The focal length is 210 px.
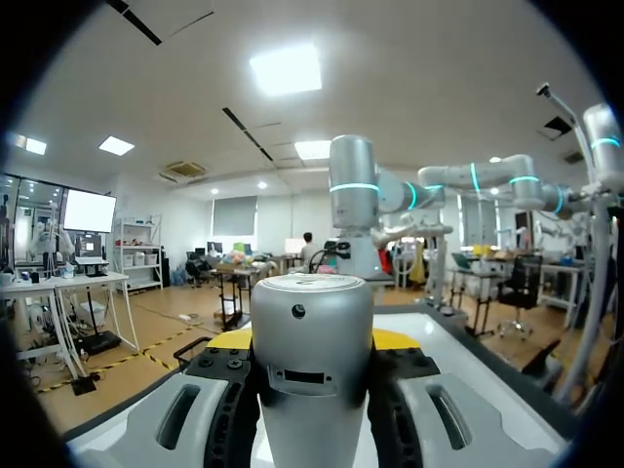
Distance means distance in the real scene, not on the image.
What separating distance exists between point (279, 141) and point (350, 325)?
3.356 metres

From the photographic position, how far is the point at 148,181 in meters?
3.574

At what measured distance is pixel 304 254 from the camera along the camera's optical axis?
4.099m

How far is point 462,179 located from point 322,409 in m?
0.805

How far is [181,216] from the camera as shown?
467.5 centimetres

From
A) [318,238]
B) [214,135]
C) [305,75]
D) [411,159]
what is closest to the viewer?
[305,75]

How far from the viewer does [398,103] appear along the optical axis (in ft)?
6.243

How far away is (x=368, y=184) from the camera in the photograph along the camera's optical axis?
1.208 feet

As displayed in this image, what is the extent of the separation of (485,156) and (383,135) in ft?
7.039

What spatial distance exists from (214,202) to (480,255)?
22.623 ft

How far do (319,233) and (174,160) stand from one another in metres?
3.763

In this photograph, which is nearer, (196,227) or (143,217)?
(143,217)

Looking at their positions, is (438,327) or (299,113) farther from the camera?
(299,113)

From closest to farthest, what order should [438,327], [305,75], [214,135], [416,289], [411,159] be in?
[438,327] < [305,75] < [214,135] < [411,159] < [416,289]

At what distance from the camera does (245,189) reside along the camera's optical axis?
16.238ft

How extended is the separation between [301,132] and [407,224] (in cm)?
207.9

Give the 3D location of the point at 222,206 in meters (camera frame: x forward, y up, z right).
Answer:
(5.209, 0.969, -2.585)

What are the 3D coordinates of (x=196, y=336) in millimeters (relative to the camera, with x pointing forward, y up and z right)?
(1850, -1069, -1349)

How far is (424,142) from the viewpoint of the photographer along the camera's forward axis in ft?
8.994

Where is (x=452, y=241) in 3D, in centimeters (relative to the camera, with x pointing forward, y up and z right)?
(435.1, 0.4, 337.8)

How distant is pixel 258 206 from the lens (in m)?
5.231

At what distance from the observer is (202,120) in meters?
2.045

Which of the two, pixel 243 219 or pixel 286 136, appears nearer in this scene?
pixel 286 136
